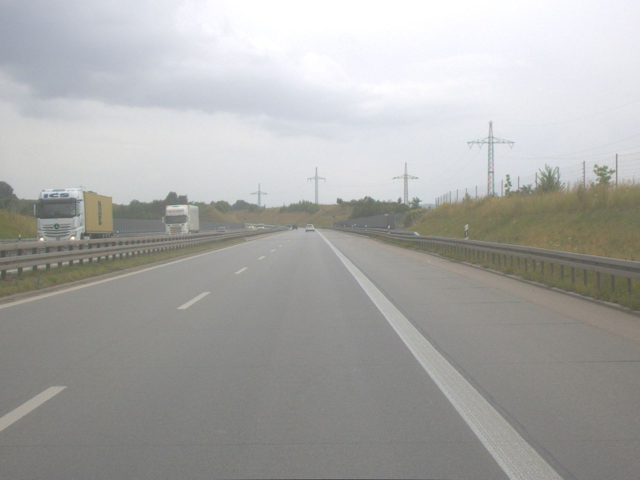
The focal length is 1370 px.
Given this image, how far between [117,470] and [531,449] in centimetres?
279

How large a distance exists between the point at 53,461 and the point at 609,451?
12.0 ft

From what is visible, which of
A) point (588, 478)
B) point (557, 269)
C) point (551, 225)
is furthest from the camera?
point (551, 225)

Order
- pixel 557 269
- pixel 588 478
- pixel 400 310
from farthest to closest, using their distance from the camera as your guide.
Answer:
1. pixel 557 269
2. pixel 400 310
3. pixel 588 478

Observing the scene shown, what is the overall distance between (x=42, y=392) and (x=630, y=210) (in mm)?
29826

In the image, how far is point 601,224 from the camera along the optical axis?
40937 mm

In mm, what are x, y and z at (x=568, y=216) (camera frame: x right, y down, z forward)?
(9024, -858, 49739)

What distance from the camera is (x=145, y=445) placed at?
31.0 feet

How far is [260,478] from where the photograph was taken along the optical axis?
27.1 feet

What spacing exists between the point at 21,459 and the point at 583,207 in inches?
1612

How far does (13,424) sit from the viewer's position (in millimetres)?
10500

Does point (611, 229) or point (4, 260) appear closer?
point (4, 260)

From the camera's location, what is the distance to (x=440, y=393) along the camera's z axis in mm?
12309

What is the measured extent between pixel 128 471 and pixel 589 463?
2940 mm

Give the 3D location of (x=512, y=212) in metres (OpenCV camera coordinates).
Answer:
(8.92, -1.29, 63.46)

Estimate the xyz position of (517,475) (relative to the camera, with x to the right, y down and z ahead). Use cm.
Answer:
(120, 143, 834)

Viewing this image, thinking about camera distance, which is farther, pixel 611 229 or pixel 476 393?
pixel 611 229

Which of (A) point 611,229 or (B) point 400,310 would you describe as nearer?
(B) point 400,310

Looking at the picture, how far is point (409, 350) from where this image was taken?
645 inches

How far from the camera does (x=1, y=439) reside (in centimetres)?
982

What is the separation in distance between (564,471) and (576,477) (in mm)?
107

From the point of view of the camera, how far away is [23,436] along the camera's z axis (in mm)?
9917

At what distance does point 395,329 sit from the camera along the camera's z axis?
19.4 m
